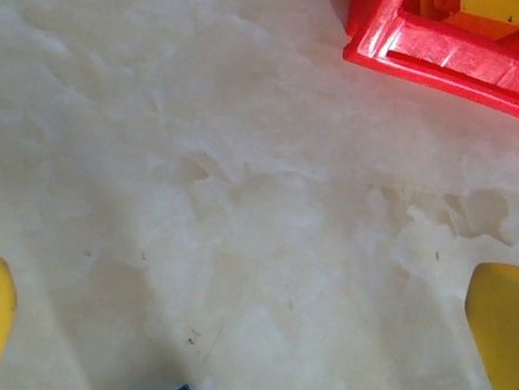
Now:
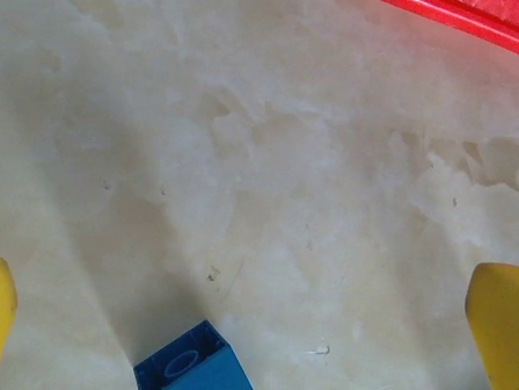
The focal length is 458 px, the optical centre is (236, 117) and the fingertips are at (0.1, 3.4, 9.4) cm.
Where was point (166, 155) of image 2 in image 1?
[146, 220]
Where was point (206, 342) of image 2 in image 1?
out of view
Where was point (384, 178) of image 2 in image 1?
[364, 234]
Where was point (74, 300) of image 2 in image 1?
[56, 368]
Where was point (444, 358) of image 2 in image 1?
out of view
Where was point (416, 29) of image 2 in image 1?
[393, 85]
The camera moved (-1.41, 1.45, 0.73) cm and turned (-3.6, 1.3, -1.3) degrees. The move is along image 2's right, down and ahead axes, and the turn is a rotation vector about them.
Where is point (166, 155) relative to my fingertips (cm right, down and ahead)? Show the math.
In image 1: (146, 220)
Lens distortion: small
With the camera's turn undone = (146, 220) rotated by (3.6, -1.3, 1.3) degrees = (134, 188)
Parallax in y = 188 - 155 = 33 px
Pixels from centre = 188 - 117 = 71 px
Depth = (focal length * move down - pixels from centre * move ahead) / parallax = (458 * 1.45 - 71 * 0.73) / 33 = (664.1 - 51.83) / 33 = 612.27 / 33 = 18.6 cm
Right of the camera = (x - centre x) * depth / focal length = (166 - 236) * 18.6 / 458 = -2.8 cm
Down from the camera = (y - centre y) * depth / focal length = (155 - 117) * 18.6 / 458 = 1.5 cm
Offset = (right, down, depth) - fingertips = (-2.8, 1.5, 18.6) - (0.1, 3.4, 9.4) = (-2.9, -1.9, 9.2) cm
Between the fingers? no
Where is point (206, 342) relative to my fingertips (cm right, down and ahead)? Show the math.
In image 1: out of view, so can't triangulate
Depth ~ 16.1 cm
Right of the camera = (x - centre x) * depth / focal length = (206 - 236) * 16.1 / 458 = -1.1 cm
Down from the camera = (y - centre y) * depth / focal length = (342 - 117) * 16.1 / 458 = 7.9 cm
Offset = (right, down, depth) - fingertips = (-1.1, 7.9, 16.1) - (0.1, 3.4, 9.4) = (-1.2, 4.5, 6.7) cm
Between the fingers? no
